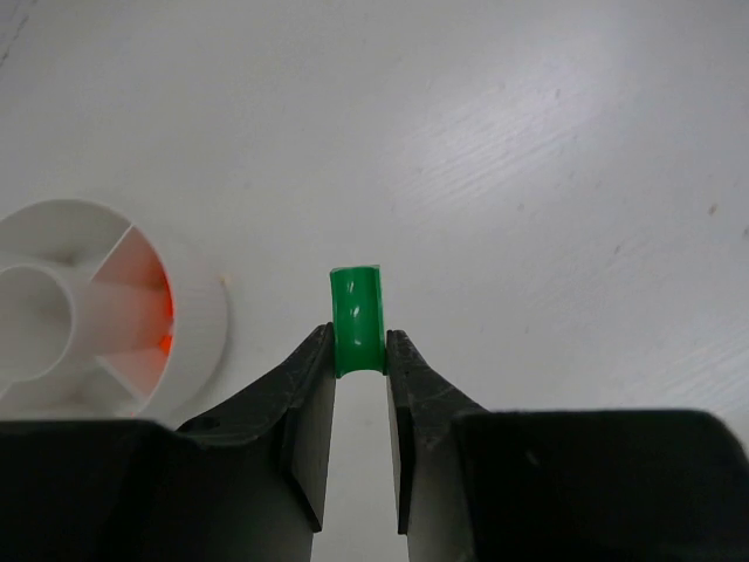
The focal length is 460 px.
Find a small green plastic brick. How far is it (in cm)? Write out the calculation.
Pixel: (357, 293)
Edges: (355, 267), (361, 369)
Size in the image = √((361 - 355)² + (369 - 267)²) = 102 px
True size ≈ 3.2 cm
Depth = focal length · true size / size in the image = 460 · 3.2 / 102 = 14.4 cm
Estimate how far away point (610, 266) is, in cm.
32.3
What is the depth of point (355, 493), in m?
0.33
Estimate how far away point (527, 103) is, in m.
0.34
